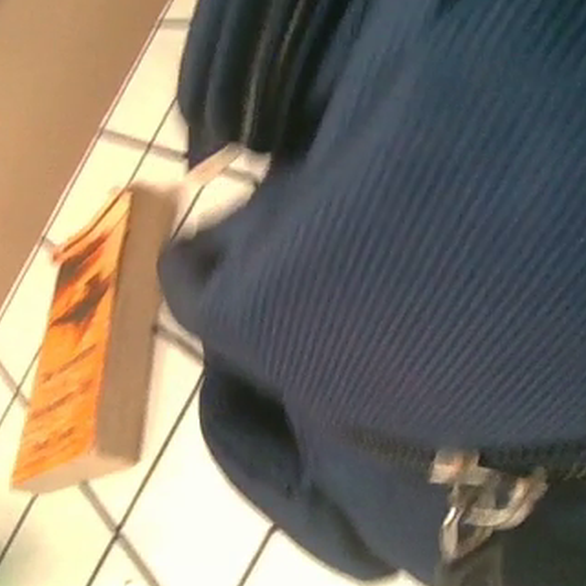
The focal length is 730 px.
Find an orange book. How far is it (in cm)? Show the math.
Pixel: (81, 358)
Edge pixels: (71, 484), (129, 187)
Size in pixels = sqrt((129 - 71)^2 + (484 - 187)^2) = 303 px
Actual size: about 18.3 cm
Depth = focal length * actual size / size in pixels = 730 * 18.3 / 303 = 44.1 cm
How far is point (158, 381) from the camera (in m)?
0.400
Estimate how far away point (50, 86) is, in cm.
61.5
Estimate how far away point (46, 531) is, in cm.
42.5
